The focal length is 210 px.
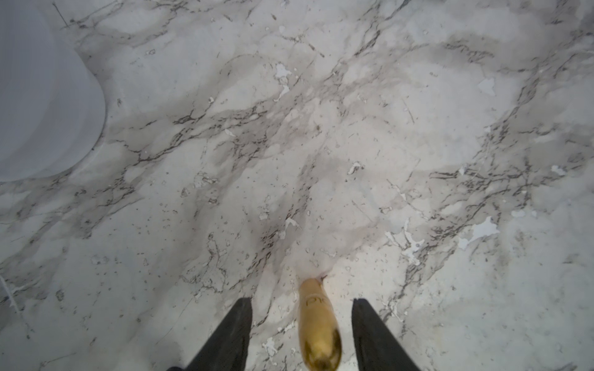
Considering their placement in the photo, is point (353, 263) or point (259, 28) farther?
point (259, 28)

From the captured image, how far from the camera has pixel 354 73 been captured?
0.542 ft

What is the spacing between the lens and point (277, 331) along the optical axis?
5.59 inches

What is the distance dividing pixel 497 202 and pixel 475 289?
63 mm

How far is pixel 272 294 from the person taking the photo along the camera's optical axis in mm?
145

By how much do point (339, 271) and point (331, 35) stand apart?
173 millimetres

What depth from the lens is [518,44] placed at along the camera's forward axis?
0.171 m

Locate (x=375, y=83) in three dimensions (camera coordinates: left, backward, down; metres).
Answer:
(-0.060, -0.165, -0.078)

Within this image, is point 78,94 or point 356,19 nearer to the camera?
point 78,94

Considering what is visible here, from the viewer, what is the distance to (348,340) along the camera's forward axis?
0.142 metres

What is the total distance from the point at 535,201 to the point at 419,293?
4.39 inches

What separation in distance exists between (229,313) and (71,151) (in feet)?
0.521

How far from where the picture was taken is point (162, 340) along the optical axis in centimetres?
14.0

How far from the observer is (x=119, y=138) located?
15.6 cm

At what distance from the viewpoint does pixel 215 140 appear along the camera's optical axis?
0.157 metres

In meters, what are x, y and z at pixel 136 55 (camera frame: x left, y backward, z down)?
(0.129, -0.164, -0.099)
